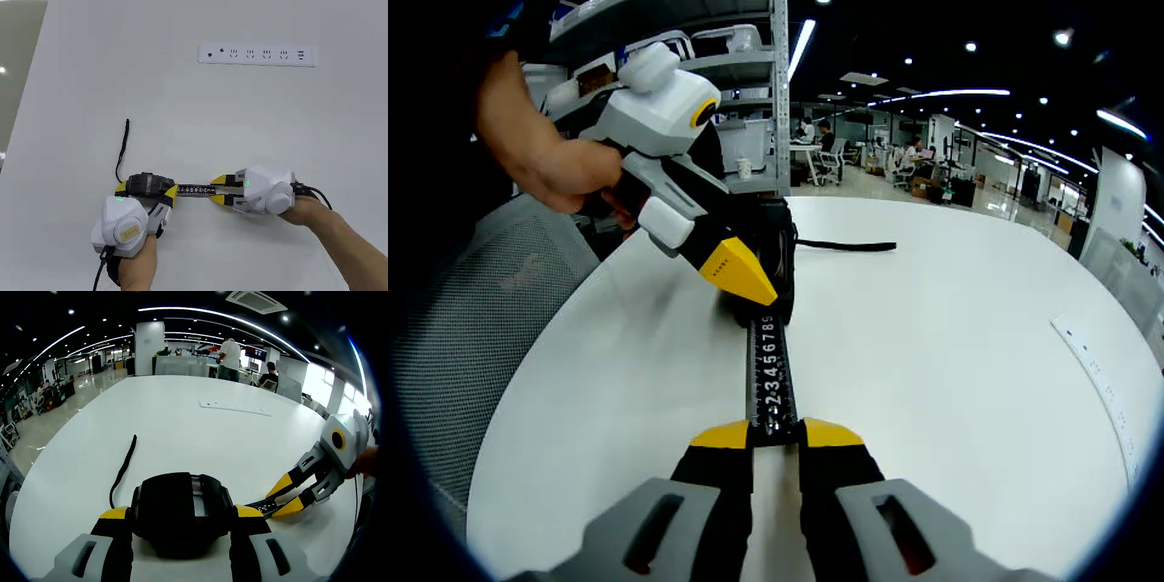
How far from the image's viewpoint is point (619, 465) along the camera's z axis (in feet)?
0.334

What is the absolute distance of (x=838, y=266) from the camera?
10.71 inches

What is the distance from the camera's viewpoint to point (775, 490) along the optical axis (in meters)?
0.100

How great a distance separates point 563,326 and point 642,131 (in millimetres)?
208

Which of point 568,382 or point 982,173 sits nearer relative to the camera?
point 568,382

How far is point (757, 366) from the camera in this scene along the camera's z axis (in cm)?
15.0

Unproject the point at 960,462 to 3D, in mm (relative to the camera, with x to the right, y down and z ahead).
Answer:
(103, 93, 97)

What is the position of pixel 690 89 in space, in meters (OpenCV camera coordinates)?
(-0.059, -0.137, 0.118)

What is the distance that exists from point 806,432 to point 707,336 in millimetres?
121

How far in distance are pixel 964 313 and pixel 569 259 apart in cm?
47.7

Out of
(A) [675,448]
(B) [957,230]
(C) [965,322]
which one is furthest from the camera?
(B) [957,230]

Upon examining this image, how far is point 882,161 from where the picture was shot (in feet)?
15.708

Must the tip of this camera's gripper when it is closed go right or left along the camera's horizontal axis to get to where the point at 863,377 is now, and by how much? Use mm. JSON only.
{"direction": "right", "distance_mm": 49}

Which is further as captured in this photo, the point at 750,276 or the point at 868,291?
the point at 868,291

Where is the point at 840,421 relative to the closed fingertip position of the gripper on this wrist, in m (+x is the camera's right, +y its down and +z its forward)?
(0.030, 0.007, 0.007)

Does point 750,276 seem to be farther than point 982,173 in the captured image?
No

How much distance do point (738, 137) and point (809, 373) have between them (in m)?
1.136

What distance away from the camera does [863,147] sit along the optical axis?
16.945ft

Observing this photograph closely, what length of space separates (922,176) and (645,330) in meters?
5.291

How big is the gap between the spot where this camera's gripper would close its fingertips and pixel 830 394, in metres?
0.034

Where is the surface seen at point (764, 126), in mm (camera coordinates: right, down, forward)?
(-73, -773, 955)

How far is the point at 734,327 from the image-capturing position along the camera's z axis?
0.650 feet

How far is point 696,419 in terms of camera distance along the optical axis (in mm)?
133

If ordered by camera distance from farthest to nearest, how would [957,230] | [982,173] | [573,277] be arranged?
1. [982,173]
2. [957,230]
3. [573,277]

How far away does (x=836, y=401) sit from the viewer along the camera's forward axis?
0.143 meters

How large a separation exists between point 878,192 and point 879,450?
4483mm

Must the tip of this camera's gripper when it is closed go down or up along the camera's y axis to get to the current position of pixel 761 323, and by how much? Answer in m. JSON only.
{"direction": "up", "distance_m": 0.045}
